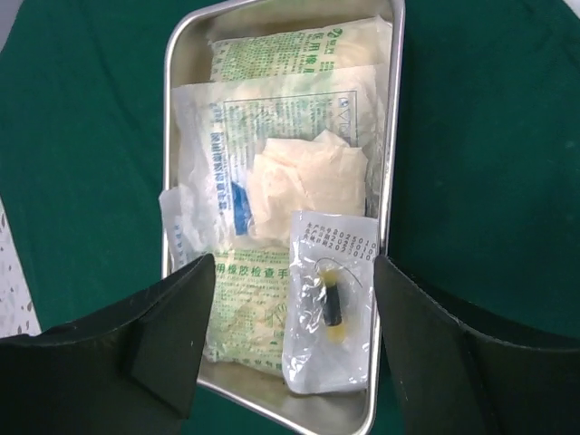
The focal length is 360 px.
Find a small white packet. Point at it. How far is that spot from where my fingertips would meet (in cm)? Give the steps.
Where the fingertips would meet: pixel (293, 266), depth ~ 14.9 cm
Small white packet: pixel (333, 248), depth ~ 18.1 cm
Forward = object depth - fingertip depth = 18.1 - 14.9 = 3.2 cm
Right of the fingertips ~ 1.9 cm
Down from the fingertips ~ -0.5 cm
Straight-line distance = sqrt(forward**2 + right**2 + down**2) = sqrt(3.2**2 + 1.9**2 + (-0.5)**2) = 3.8 cm
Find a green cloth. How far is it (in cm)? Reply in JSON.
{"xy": [486, 204], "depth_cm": 17.5}
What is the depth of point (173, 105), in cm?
22.3
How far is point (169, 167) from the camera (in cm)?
23.2
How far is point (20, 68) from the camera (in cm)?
43.6
